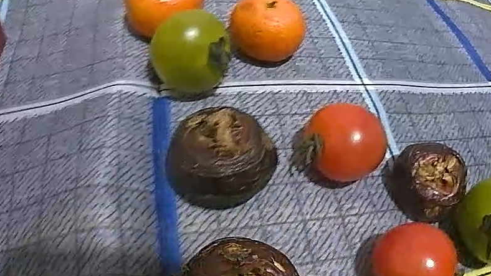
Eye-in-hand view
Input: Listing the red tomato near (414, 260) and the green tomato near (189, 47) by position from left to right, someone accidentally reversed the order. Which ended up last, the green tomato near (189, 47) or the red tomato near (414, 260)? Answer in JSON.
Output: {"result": "the green tomato"}
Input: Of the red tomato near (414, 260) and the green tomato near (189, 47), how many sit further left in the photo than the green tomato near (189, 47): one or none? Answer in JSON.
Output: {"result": "none"}
